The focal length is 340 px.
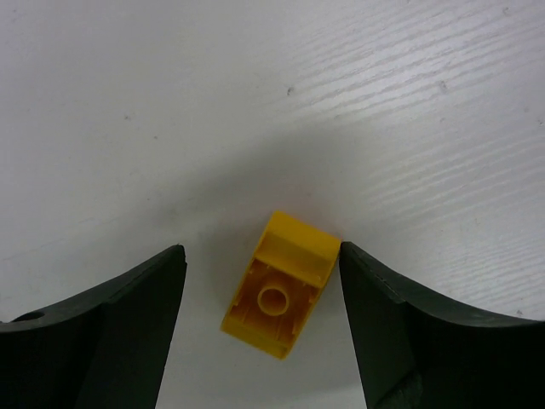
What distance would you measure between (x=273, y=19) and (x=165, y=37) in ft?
0.16

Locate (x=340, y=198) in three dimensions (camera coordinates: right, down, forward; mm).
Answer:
(29, -4, 148)

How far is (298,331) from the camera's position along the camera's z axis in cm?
13.7

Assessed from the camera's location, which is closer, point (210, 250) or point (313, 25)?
point (313, 25)

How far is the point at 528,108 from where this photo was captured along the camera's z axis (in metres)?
0.13

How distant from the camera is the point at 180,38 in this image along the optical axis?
0.14 m

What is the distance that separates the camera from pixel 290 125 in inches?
5.71

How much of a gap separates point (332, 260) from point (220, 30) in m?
0.11

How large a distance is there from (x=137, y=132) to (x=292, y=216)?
82mm

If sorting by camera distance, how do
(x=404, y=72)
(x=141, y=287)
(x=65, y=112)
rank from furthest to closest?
1. (x=65, y=112)
2. (x=404, y=72)
3. (x=141, y=287)

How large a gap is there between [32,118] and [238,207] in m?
0.11

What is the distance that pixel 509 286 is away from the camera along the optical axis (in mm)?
145

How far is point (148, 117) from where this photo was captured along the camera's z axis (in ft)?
0.51

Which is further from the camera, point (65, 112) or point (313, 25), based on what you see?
point (65, 112)

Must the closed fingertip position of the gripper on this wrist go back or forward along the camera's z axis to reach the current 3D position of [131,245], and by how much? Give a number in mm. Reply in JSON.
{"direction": "forward", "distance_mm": 19}

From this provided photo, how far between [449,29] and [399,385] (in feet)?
0.42

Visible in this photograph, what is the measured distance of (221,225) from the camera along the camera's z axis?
159 mm

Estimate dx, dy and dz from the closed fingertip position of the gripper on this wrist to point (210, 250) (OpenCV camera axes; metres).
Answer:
(-0.025, 0.002, 0.013)

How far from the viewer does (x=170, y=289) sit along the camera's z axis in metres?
0.13

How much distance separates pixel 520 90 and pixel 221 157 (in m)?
0.12

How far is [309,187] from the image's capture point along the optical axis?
0.15m

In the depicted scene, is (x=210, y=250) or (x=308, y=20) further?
(x=210, y=250)

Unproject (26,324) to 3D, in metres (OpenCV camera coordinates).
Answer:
(-0.048, 0.023, 0.065)

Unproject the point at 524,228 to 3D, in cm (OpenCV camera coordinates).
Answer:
(10.5, 0.9, 13.9)

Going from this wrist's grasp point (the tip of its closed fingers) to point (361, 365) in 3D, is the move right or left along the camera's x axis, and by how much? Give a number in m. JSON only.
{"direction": "right", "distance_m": 0.035}

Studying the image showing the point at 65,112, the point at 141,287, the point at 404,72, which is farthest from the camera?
the point at 65,112

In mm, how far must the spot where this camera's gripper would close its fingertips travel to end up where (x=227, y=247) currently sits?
20
